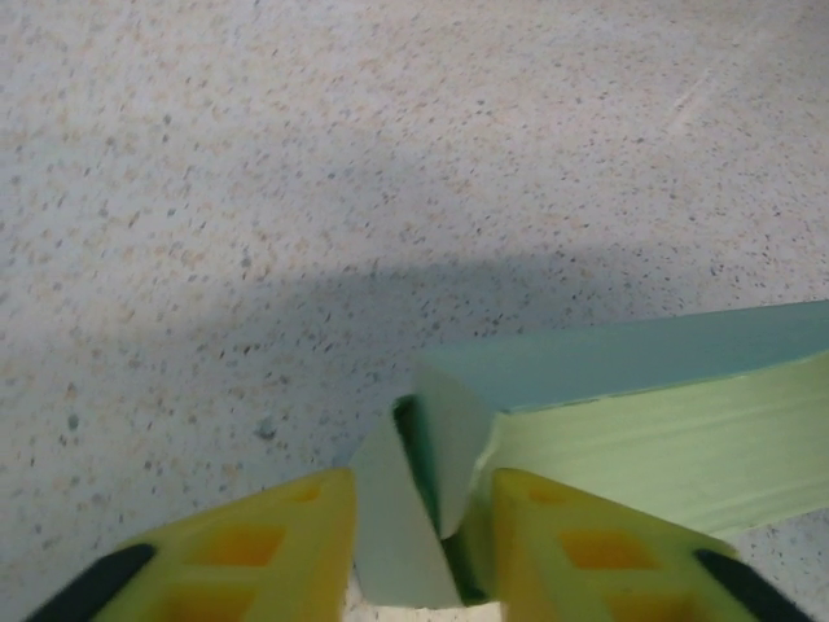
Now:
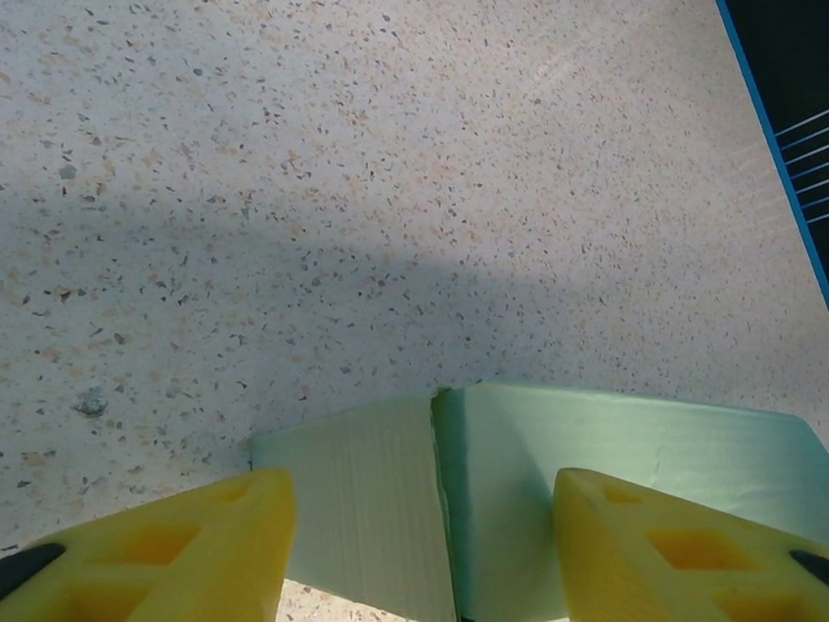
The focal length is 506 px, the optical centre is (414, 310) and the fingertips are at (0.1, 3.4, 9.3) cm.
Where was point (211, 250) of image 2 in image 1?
[348, 308]
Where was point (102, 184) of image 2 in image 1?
[269, 267]
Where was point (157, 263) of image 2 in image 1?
[308, 321]
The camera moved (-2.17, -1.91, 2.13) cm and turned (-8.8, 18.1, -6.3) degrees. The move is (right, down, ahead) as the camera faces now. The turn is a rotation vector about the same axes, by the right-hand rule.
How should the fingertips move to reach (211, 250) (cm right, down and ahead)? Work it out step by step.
Match in image 1: (348, 308)
Lens distortion: small
With the camera's turn undone = (348, 308) rotated by (8.8, -18.1, 6.3) degrees = (175, 207)
Parallax in y = 207 - 250 = -43 px
Pixels from centre = 207 - 310 = -103 px
Depth = (focal length * move down - pixels from centre * move ahead) / parallax = (506 * (-1.91) - (-103) * 2.13) / (-43) = (-966.46 - (-219.39)) / (-43) = -747.07 / (-43) = 17.4 cm
Right of the camera = (x - centre x) * depth / focal length = (211 - 414) * 17.4 / 506 = -7.0 cm
Down from the camera = (y - centre y) * depth / focal length = (250 - 310) * 17.4 / 506 = -2.1 cm
From the fingertips = (right, down, depth) - fingertips = (-7.0, -2.1, 17.4) - (0.1, 3.4, 9.3) = (-7.1, -5.5, 8.1) cm
Would the fingertips close on that exact spot? no
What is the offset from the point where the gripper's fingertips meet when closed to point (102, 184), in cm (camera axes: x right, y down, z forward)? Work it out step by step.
Match in image 1: (269, 267)
Lens distortion: small
With the camera's turn undone = (269, 267) rotated by (8.8, -18.1, 6.3) degrees = (75, 144)
Parallax in y = 144 - 184 = -40 px
Pixels from centre = 144 - 310 = -166 px
Depth = (focal length * move down - pixels from centre * move ahead) / parallax = (506 * (-1.91) - (-166) * 2.13) / (-40) = (-966.46 - (-353.58)) / (-40) = -612.88 / (-40) = 15.3 cm
Right of the camera = (x - centre x) * depth / focal length = (102 - 414) * 15.3 / 506 = -9.4 cm
Down from the camera = (y - centre y) * depth / focal length = (184 - 310) * 15.3 / 506 = -3.8 cm
From the fingertips = (right, down, depth) - fingertips = (-9.4, -3.8, 15.3) - (0.1, 3.4, 9.3) = (-9.5, -7.2, 6.0) cm
Would the fingertips close on that exact spot? no
